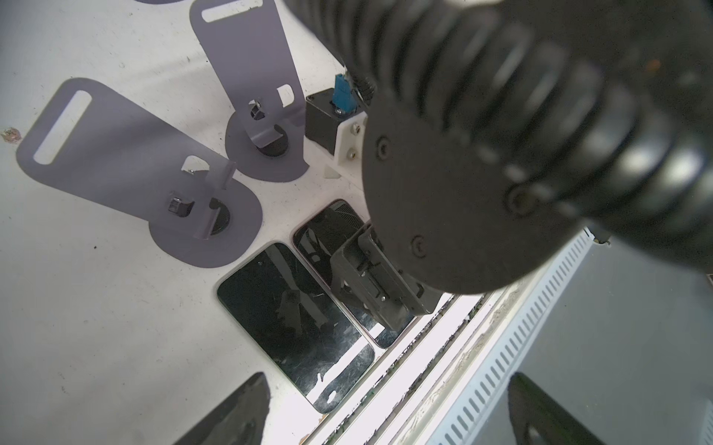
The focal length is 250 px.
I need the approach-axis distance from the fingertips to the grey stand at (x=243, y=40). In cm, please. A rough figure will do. approximately 15 centimeters
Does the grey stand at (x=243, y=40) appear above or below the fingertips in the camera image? above
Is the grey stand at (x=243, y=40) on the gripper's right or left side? left
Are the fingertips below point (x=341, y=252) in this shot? yes
